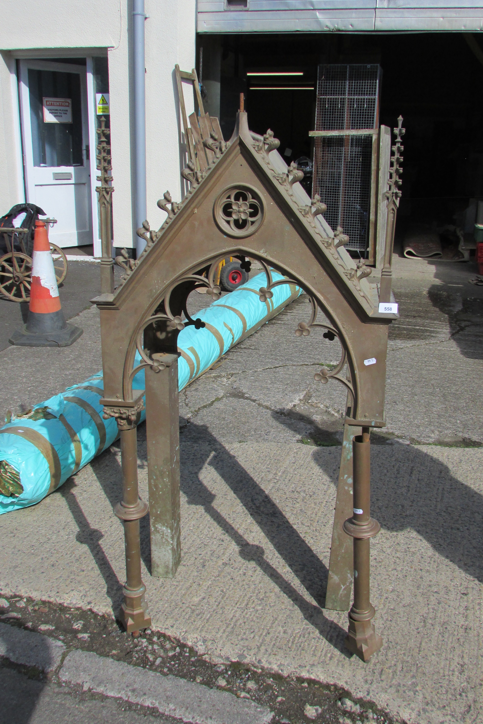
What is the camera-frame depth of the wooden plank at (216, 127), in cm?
800.0
